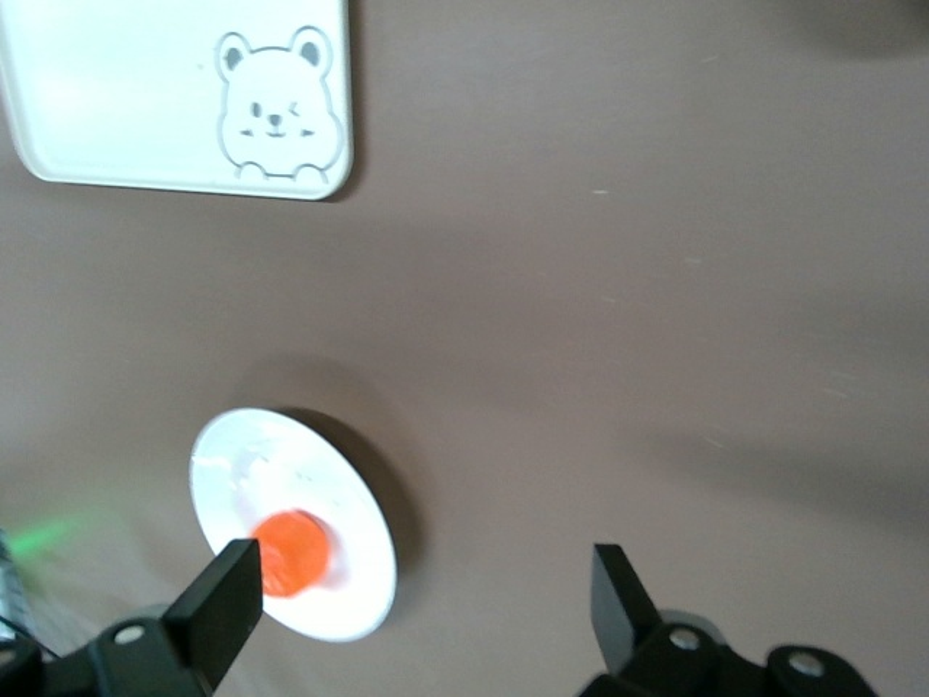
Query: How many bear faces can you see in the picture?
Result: Just one
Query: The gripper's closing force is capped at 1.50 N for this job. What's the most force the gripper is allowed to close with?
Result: It may close with at most 1.50 N.
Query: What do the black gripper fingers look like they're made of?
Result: They look like black plastic or dark-coated metal, with metal screws.
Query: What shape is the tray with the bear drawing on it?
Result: Rectangular with rounded corners
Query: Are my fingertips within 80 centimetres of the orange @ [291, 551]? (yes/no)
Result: Yes.
